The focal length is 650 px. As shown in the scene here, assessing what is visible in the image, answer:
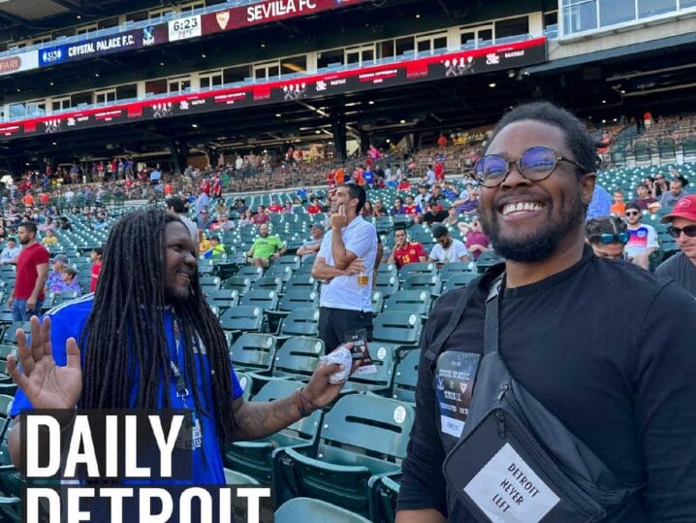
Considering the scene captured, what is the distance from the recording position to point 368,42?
2923 cm

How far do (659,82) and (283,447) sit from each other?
25.5 m

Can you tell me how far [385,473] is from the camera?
2764mm

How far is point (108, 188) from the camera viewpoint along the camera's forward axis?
2734cm

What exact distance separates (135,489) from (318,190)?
2124 cm

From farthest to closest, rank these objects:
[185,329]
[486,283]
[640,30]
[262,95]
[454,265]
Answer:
[262,95], [640,30], [454,265], [185,329], [486,283]

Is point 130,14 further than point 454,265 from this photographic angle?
Yes

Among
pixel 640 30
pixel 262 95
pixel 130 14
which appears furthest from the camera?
pixel 130 14

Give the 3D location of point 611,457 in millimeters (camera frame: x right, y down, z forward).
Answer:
(466, 346, 1146)

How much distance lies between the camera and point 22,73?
36094 millimetres

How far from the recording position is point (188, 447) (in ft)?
6.31

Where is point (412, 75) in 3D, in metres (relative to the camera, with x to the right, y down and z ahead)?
(2.42, -6.99, 24.36)

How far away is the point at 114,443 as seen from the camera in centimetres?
182

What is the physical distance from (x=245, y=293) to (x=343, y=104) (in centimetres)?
2185

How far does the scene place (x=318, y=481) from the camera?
3.03m

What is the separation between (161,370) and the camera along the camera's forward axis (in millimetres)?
1940

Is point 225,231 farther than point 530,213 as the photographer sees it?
Yes

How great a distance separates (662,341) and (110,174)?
3479 cm

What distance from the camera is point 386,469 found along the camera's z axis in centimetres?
296

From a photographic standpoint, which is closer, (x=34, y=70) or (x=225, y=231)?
(x=225, y=231)

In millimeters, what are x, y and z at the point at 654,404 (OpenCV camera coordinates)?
(527, 245, 1112)

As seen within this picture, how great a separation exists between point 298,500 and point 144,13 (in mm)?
37110

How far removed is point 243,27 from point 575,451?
30.4 m
